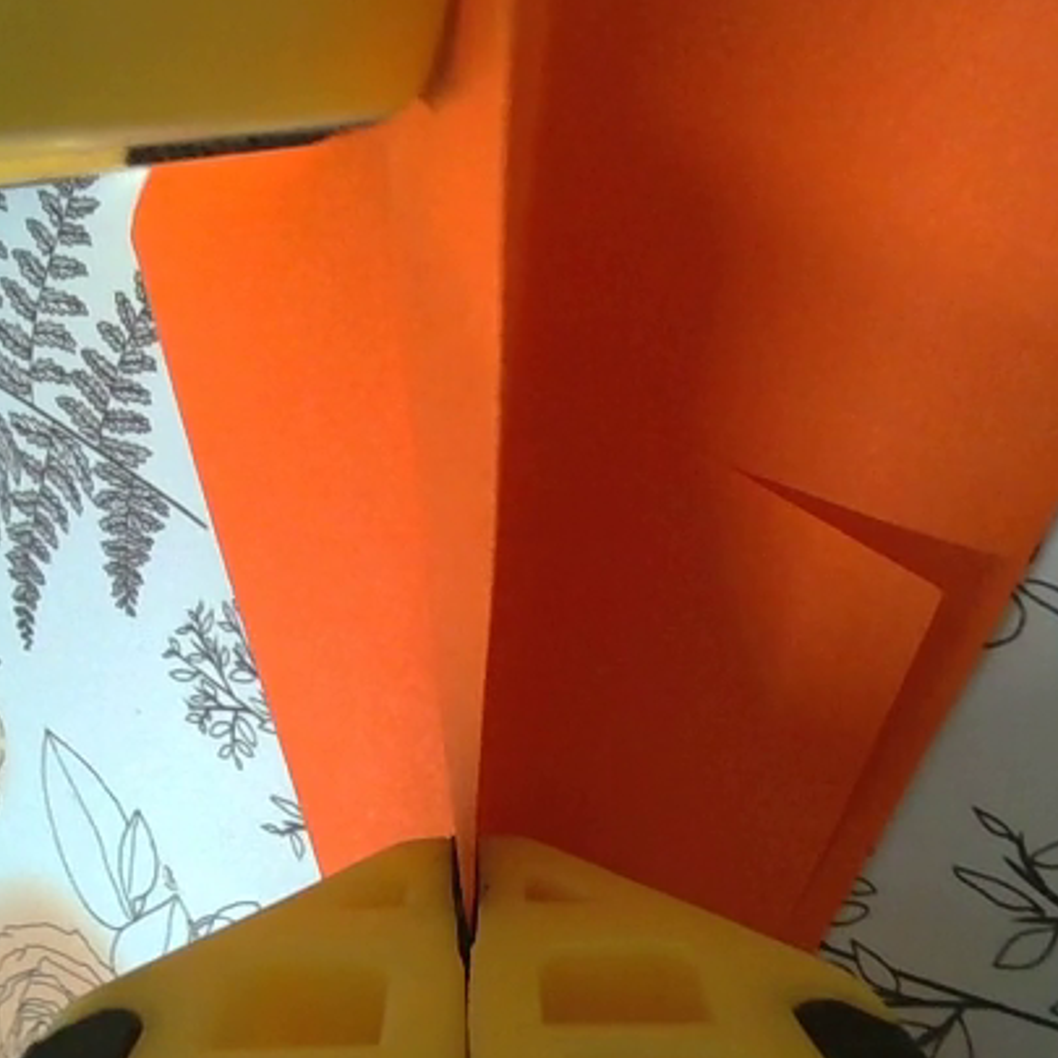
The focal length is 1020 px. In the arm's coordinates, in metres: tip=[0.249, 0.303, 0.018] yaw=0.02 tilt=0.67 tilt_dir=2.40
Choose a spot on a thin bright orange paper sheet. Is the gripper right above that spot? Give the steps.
Thin bright orange paper sheet: at (649, 390)
Going straight down, the gripper lands at: (494, 869)
Error right in the image ≈ 0.018 m
Error up in the image ≈ 0.045 m
Image right, in the arm's axes = (cos(yaw), sin(yaw)) = (cos(0.02), sin(0.02)) = (1.000, 0.020)
Image up, in the arm's axes = (-sin(yaw), cos(yaw)) = (-0.020, 1.000)
Move = error right * image right + error up * image up = 0.018 * (1.000, 0.020) + 0.045 * (-0.020, 1.000) = (0.017, 0.045) m
Target = tip + move = (0.249, 0.303) + (0.017, 0.045) = (0.266, 0.348) m
Length of the move = sqrt(0.017^2 + 0.045^2) = 0.048 m
Lined up (within 0.02 m)? 0.048 >= 0.02, so no
